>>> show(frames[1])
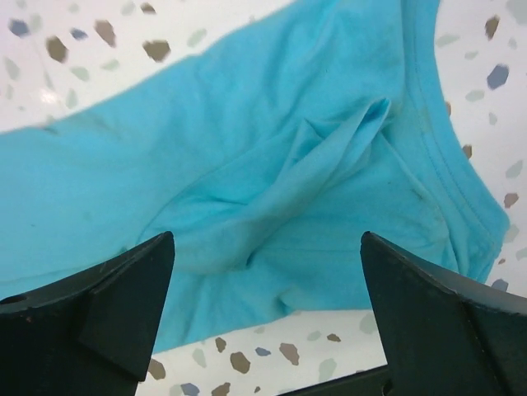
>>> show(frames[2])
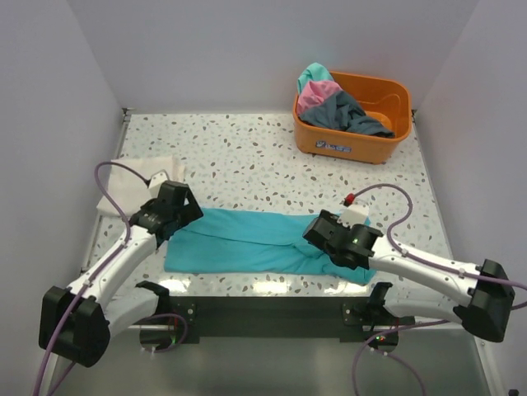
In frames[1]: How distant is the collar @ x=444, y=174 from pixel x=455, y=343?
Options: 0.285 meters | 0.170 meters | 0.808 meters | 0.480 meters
0.170 meters
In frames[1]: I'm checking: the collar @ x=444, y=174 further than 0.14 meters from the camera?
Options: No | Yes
Yes
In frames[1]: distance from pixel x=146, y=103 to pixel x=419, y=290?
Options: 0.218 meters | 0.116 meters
0.218 meters
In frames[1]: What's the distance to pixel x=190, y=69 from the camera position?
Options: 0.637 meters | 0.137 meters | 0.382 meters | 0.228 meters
0.228 meters
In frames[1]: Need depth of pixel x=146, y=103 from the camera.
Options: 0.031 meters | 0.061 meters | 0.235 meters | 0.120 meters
0.235 meters
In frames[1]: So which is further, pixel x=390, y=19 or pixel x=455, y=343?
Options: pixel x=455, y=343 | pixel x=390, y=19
pixel x=390, y=19
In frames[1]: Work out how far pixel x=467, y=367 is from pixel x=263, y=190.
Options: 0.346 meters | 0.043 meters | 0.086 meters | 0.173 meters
0.173 meters
